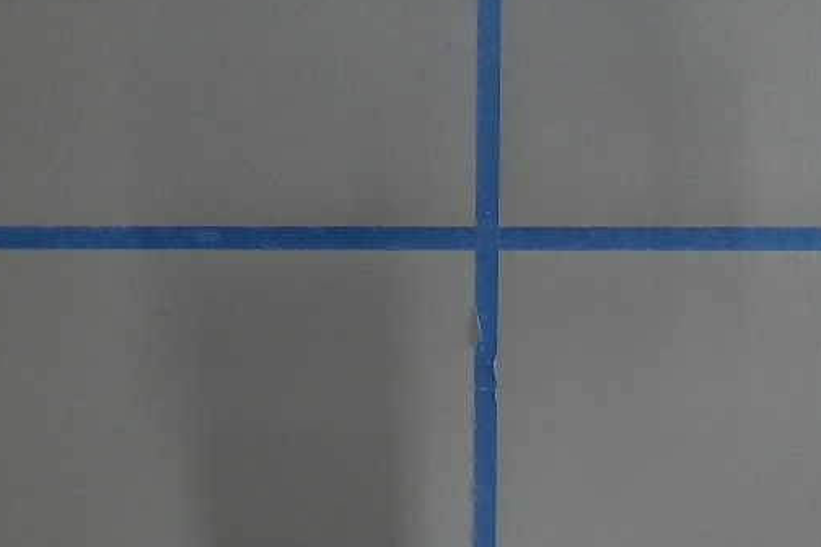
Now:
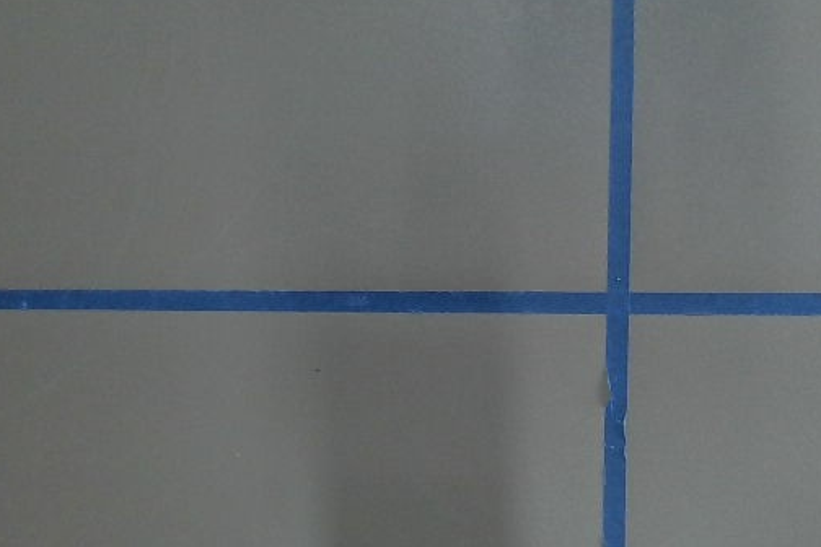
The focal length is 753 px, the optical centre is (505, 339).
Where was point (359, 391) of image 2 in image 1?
[212, 334]
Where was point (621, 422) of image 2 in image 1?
[491, 363]
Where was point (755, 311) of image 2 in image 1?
[626, 246]
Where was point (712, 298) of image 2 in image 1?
[584, 233]
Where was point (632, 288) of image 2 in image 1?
[502, 223]
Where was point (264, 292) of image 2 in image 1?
[106, 227]
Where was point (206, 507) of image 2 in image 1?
[46, 461]
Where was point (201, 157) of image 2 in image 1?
[32, 79]
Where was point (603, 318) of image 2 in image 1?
[472, 254]
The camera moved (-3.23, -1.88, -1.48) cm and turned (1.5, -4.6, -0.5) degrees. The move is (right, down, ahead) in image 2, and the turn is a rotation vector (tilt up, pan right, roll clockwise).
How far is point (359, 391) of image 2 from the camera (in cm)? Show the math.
In image 1: (212, 334)
Lens distortion: small
Corrected for the turn = (212, 334) rotated by (-1.5, 4.6, 0.5) degrees = (280, 351)
Shift in x = 280 − 359 = -79 px
Pixels from centre = 280 − 505 = -225 px
Depth = (focal length × move right − pixels from centre × move ahead) ÷ shift = (753 × (-3.23) − (-225) × (-1.48)) ÷ (-79) = (-2432.19 − 333) ÷ (-79) = -2765.19 ÷ (-79) = 35.0 cm
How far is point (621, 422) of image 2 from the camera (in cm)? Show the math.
In image 1: (491, 363)
Lens distortion: small
Corrected for the turn = (491, 363) rotated by (-1.5, 4.6, 0.5) degrees = (551, 383)
Shift in x = 551 − 621 = -70 px
Pixels from centre = 551 − 505 = 46 px
Depth = (focal length × move right − pixels from centre × move ahead) ÷ shift = (753 × (-3.23) − 46 × (-1.48)) ÷ (-70) = (-2432.19 − (-68.08)) ÷ (-70) = -2364.11 ÷ (-70) = 33.8 cm
